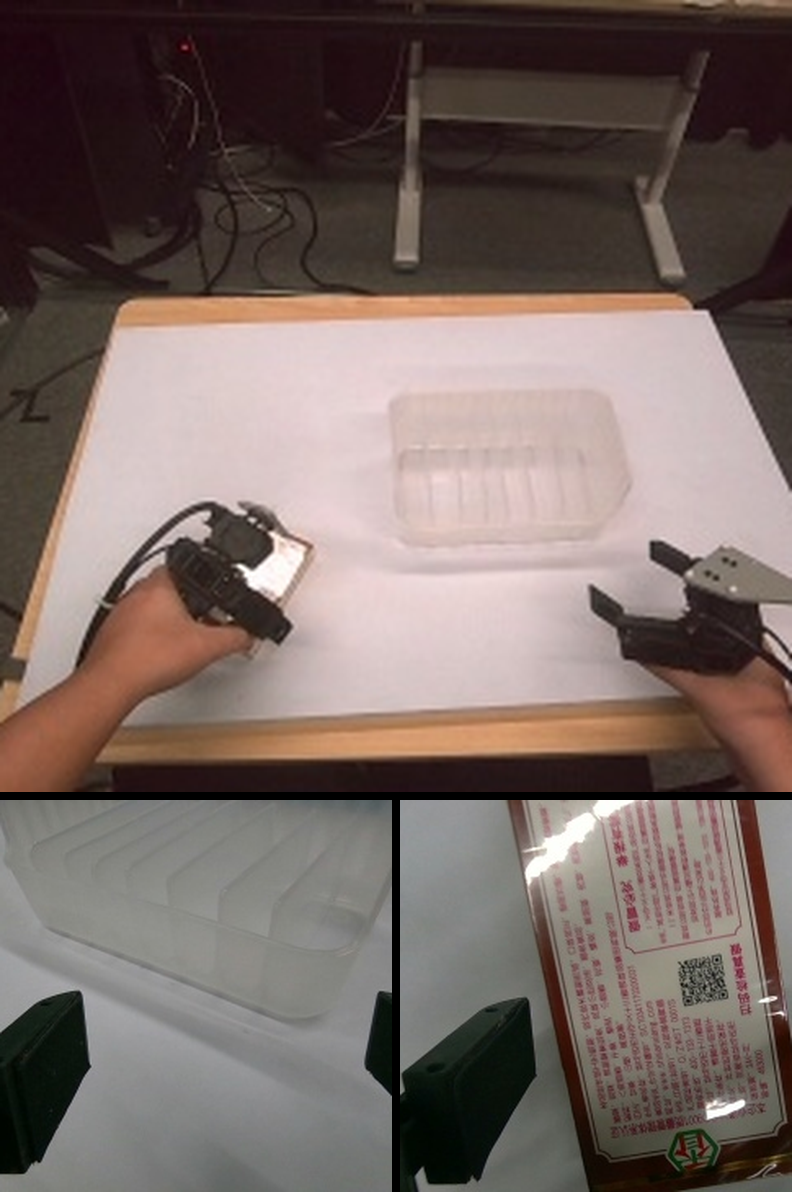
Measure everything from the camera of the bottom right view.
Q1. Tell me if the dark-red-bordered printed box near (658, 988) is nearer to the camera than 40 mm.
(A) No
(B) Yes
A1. (A) No

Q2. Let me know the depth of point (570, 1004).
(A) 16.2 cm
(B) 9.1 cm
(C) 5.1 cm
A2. (B) 9.1 cm

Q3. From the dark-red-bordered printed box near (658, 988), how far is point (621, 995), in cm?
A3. 0.9 cm

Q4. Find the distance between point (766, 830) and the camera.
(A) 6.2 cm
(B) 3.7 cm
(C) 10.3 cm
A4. (C) 10.3 cm

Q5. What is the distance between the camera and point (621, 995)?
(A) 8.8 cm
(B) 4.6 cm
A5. (A) 8.8 cm

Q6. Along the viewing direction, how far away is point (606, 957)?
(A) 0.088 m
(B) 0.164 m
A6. (A) 0.088 m

